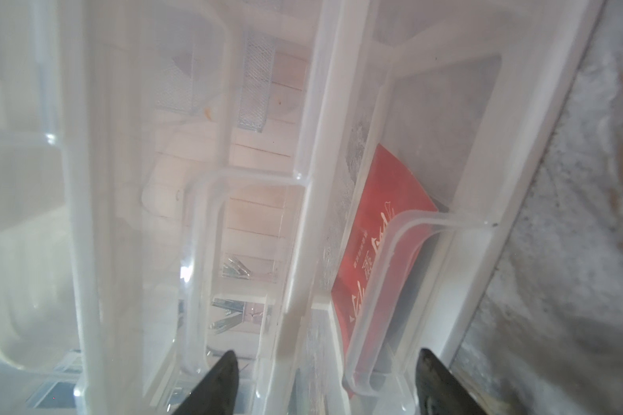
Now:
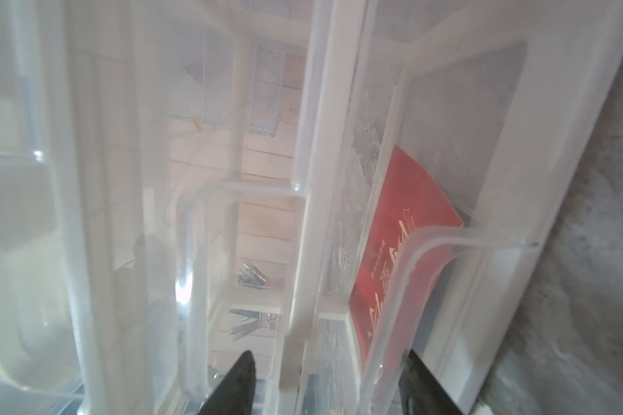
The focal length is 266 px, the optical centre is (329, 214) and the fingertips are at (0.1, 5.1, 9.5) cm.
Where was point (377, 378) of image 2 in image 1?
[358, 354]
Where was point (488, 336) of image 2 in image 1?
[461, 311]
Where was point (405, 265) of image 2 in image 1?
[388, 245]
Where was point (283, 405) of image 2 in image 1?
[277, 377]
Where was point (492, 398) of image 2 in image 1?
[454, 363]
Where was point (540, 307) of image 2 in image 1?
[493, 280]
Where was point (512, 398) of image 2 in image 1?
[469, 360]
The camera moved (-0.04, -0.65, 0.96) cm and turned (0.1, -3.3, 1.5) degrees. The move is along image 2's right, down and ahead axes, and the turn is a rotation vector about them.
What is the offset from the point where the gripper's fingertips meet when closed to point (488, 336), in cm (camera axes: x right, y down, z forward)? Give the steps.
In image 1: (461, 311)
Lens distortion: small
Corrected for the turn = (461, 311) rotated by (-0.1, 3.3, -1.5) degrees = (483, 311)
Parallax in y = 311 - 336 = -25 px
Pixels from centre = 311 - 214 = 97 px
Depth = (focal length * move down - pixels from centre * move ahead) / parallax = (266 * (-0.65) - 97 * 0.96) / (-25) = (-172.9 - 93.12) / (-25) = -266.02 / (-25) = 10.6 cm
Right of the camera ≈ 6.4 cm
Down from the camera ≈ 4.5 cm
From the fingertips = (right, down, depth) - fingertips = (6.4, 4.5, 10.6) - (0.1, 5.1, 9.5) = (6.3, -0.6, 1.1) cm
Between the fingers? no
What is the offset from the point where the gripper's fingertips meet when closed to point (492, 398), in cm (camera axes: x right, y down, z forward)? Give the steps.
In image 1: (454, 363)
Lens distortion: small
Corrected for the turn = (454, 363) rotated by (-0.1, 3.3, -1.5) degrees = (477, 364)
Parallax in y = 364 - 398 = -34 px
Pixels from centre = 364 - 214 = 150 px
Depth = (focal length * move down - pixels from centre * move ahead) / parallax = (266 * (-0.65) - 150 * 0.96) / (-34) = (-172.9 - 144) / (-34) = -316.9 / (-34) = 9.3 cm
Right of the camera ≈ 5.8 cm
Down from the camera ≈ 6.1 cm
From the fingertips = (right, down, depth) - fingertips = (5.8, 6.1, 9.3) - (0.1, 5.1, 9.5) = (5.7, 1.0, -0.2) cm
Between the fingers? no
